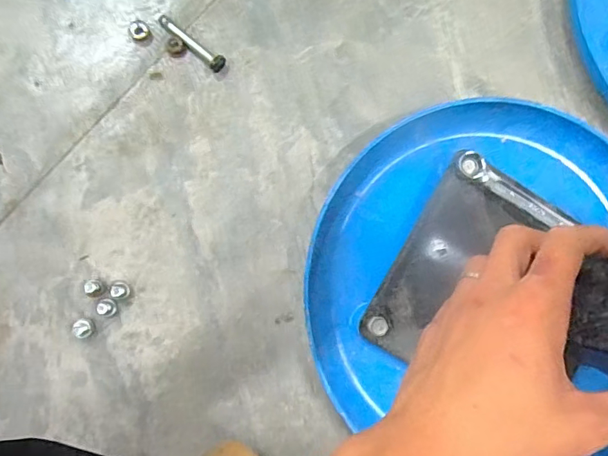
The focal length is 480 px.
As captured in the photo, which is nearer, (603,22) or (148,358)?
(148,358)

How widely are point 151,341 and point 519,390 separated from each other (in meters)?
0.261

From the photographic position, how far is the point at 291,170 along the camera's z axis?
14.86 inches

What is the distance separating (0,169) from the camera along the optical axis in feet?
1.173

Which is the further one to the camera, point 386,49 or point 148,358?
point 386,49

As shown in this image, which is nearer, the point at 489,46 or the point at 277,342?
the point at 277,342

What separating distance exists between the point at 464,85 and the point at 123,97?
10.86 inches

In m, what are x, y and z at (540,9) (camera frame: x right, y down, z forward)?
(0.203, -0.187, 0.411)

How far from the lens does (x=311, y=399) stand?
1.196ft

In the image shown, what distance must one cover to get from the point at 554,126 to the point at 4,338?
448 millimetres

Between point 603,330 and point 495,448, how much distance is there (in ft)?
0.282

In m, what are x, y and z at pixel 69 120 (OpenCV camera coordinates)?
(-0.179, -0.082, 0.364)

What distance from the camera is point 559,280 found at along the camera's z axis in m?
0.207

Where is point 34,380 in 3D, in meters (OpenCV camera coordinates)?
(-0.195, 0.111, 0.347)

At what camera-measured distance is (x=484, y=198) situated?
0.362m

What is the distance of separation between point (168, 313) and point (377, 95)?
238mm

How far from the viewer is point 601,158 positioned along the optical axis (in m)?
0.386

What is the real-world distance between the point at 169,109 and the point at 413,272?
0.739ft

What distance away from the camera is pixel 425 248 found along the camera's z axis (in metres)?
0.360

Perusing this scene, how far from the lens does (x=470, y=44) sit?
0.401 meters

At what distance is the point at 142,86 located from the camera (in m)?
0.370
